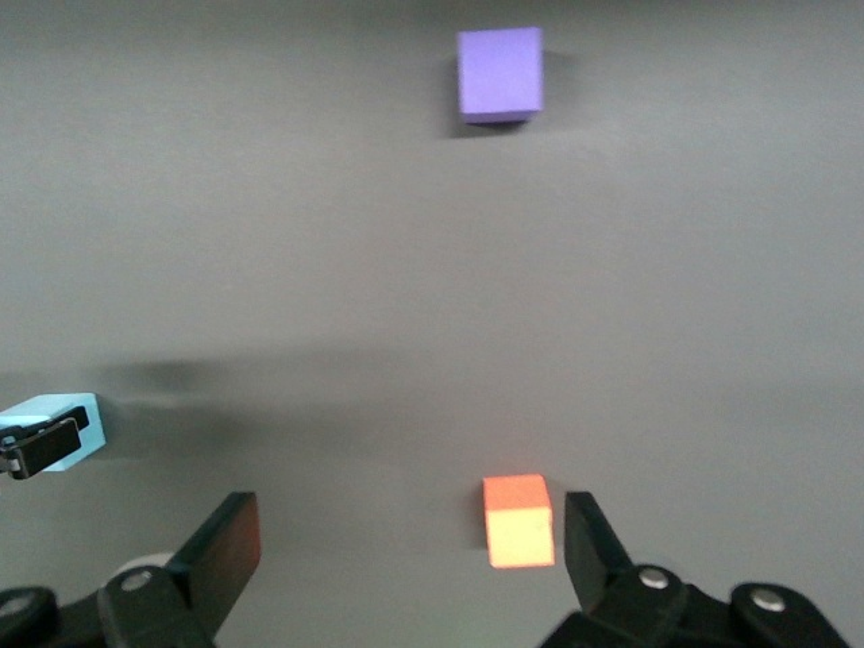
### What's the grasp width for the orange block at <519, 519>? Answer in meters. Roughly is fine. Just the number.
0.06

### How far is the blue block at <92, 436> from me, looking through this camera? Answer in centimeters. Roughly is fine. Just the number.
53

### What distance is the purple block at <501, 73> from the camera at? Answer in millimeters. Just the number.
403

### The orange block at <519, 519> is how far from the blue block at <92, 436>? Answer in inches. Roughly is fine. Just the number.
17

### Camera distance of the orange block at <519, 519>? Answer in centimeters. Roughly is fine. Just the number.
50

